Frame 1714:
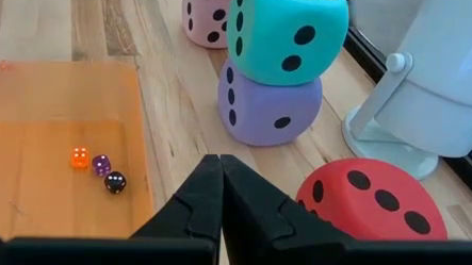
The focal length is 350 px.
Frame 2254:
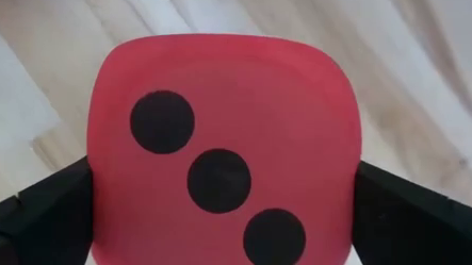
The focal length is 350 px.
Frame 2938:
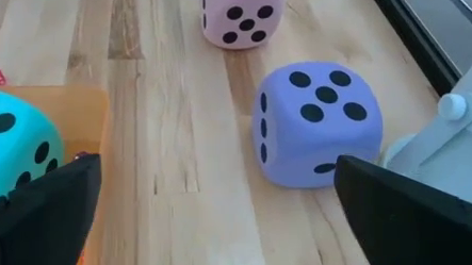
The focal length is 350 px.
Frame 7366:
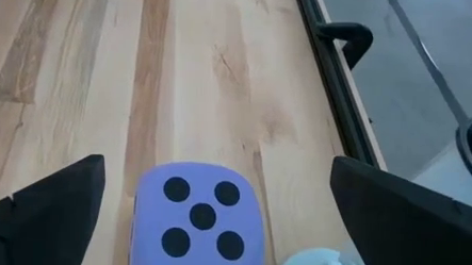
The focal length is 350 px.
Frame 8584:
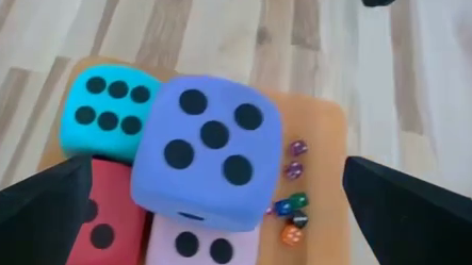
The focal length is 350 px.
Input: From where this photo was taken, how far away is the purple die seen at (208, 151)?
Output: Around 0.190 m
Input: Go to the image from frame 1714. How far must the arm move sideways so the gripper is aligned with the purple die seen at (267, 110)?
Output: Right: 0.064 m
